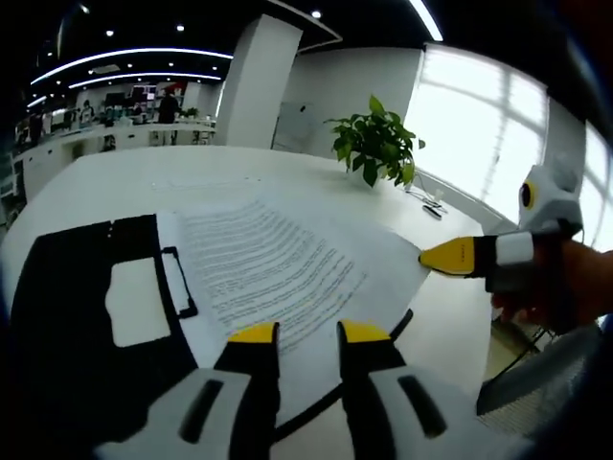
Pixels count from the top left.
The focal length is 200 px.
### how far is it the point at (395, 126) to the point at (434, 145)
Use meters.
1.68 m

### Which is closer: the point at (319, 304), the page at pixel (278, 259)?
the point at (319, 304)

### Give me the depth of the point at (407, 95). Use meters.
1.88 m

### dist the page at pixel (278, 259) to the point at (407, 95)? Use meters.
2.69 m

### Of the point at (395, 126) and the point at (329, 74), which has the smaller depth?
the point at (395, 126)

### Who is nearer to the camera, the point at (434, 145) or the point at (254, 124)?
the point at (434, 145)

